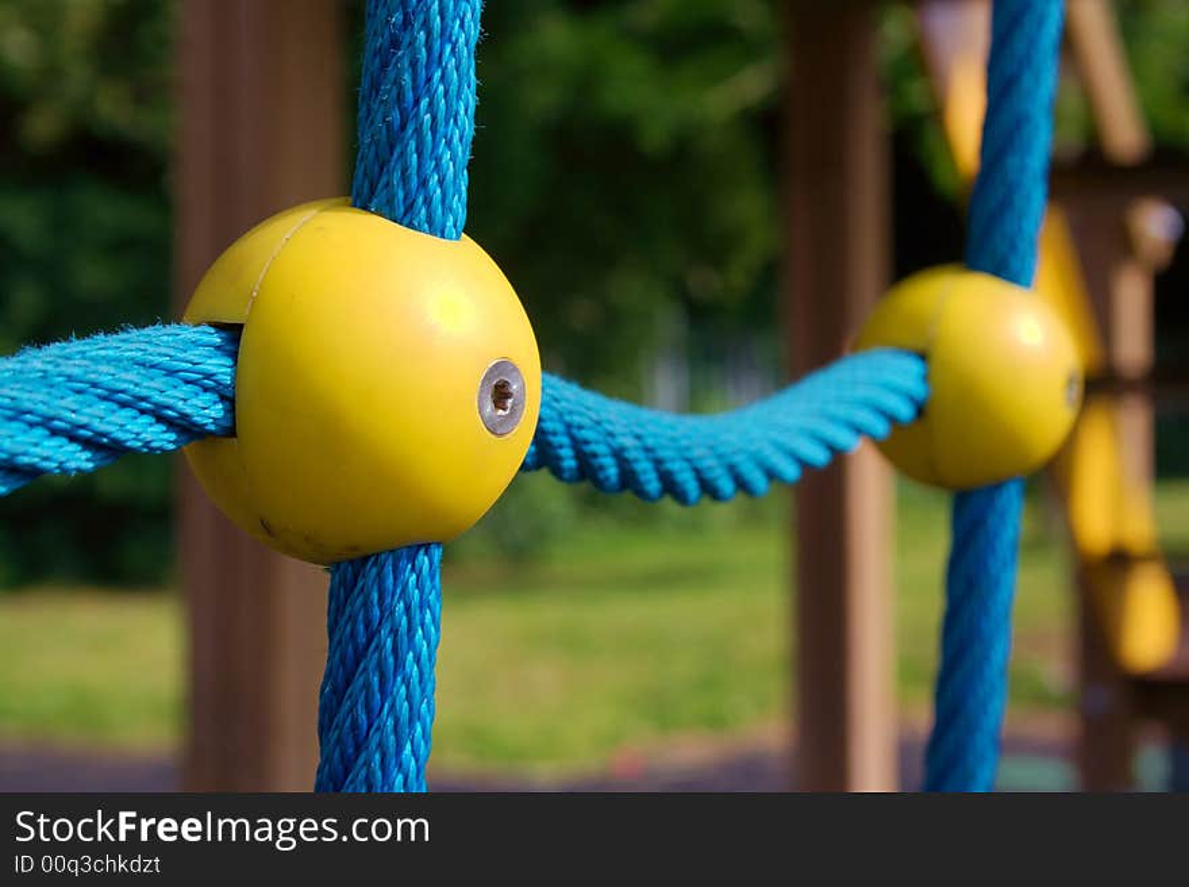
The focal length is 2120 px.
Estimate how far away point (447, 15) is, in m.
0.329
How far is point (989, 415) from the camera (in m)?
0.425
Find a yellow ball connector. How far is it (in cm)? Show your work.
Position in the image: (365, 384)
Edges: (343, 200), (381, 549)
Size in pixels = sqrt((381 - 343)**2 + (549 - 200)**2) = 351 px
Actual size ~ 5.2 cm
Distance = focal length * actual size / size in pixels = 2120 * 5.2 / 351 = 31.4 cm
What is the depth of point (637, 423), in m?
0.380
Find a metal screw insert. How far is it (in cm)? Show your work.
Position in the image: (501, 398)
Edges: (499, 436), (503, 360)
Size in pixels = sqrt((503 - 499)**2 + (436 - 360)**2) = 76 px
Actual size ~ 1.2 cm
Distance = focal length * actual size / size in pixels = 2120 * 1.2 / 76 = 33.5 cm
